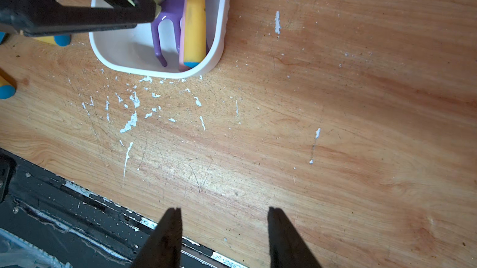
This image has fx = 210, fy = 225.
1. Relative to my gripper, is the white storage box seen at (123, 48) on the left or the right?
I'm going with left.
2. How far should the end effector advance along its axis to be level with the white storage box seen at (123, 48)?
The white storage box seen at (123, 48) is 227 mm ahead.
